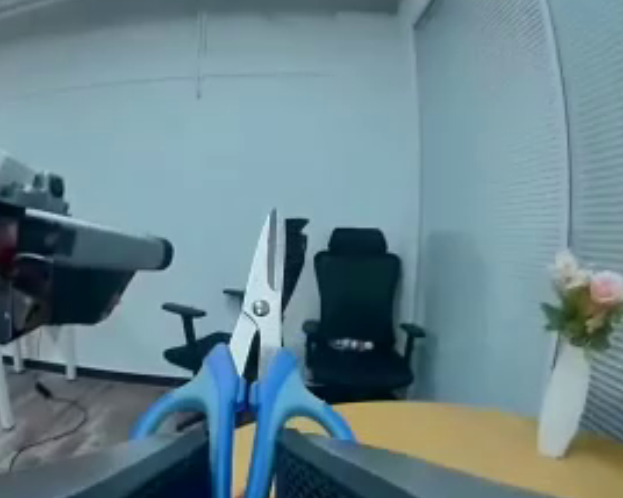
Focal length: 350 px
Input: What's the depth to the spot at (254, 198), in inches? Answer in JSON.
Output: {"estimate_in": 86.3}
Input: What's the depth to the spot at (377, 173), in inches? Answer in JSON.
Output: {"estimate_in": 88.1}
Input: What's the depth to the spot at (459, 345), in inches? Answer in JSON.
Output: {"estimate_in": 60.0}
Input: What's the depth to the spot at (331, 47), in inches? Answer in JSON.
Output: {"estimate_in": 85.9}
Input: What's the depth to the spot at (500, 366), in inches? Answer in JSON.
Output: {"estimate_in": 47.5}
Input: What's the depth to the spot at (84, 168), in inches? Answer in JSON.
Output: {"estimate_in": 81.6}
